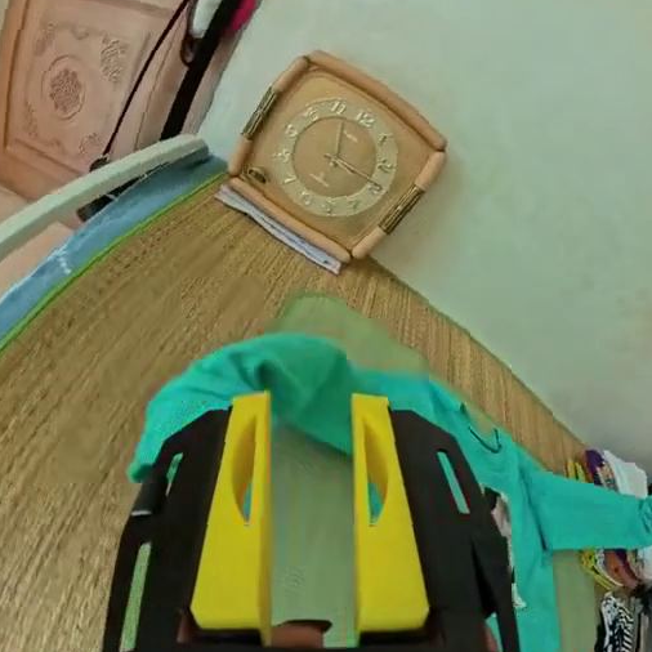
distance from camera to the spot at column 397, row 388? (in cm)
75.6
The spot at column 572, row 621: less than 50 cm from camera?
no
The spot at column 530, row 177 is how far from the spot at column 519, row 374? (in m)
0.682
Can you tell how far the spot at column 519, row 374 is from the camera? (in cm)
119.2
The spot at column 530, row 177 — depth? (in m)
0.836
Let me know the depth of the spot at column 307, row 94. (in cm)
79.5
